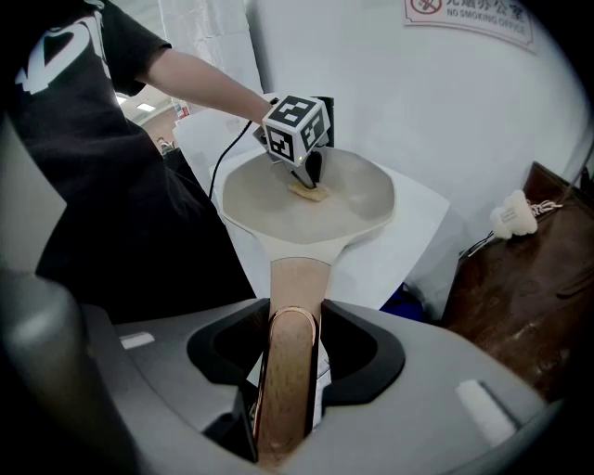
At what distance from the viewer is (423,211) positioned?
0.242 m

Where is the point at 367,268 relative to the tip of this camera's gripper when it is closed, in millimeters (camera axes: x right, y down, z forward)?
(119, 1, 101)

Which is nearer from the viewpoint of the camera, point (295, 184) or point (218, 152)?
point (295, 184)

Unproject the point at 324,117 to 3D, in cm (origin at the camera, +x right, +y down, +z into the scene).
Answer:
(4.2, -17.7, 17.3)

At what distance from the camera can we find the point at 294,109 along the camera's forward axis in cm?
16.0

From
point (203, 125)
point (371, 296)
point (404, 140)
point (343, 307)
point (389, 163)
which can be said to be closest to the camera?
point (343, 307)

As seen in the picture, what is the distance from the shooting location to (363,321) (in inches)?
2.28

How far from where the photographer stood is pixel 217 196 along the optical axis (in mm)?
396

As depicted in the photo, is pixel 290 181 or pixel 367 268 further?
pixel 290 181

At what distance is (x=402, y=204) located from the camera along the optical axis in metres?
0.264

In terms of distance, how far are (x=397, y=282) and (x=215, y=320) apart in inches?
9.26

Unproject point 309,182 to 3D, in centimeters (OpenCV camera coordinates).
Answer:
(2.9, -11.8, 30.3)

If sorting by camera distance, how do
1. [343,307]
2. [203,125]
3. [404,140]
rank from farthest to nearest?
[203,125] → [404,140] → [343,307]

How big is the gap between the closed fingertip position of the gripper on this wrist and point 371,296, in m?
0.144

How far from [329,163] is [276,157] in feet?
0.398

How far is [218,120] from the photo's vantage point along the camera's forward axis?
44.7 cm

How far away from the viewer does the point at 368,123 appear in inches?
12.39

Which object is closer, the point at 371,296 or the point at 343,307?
the point at 343,307

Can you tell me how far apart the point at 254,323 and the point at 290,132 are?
0.207 metres

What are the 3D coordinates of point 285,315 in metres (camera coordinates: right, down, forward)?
(-0.007, 0.053, 0.083)

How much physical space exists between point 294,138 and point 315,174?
0.152 metres

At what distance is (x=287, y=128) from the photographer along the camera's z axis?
0.526 feet

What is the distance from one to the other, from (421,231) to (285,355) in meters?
0.302

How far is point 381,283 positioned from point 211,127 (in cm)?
76.2

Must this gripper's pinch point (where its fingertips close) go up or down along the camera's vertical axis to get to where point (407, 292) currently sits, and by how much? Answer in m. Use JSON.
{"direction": "down", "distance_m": 0.186}

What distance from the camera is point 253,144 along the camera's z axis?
582 millimetres

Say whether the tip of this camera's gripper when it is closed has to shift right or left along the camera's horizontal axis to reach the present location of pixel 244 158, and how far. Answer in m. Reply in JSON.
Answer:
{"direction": "left", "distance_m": 0.214}
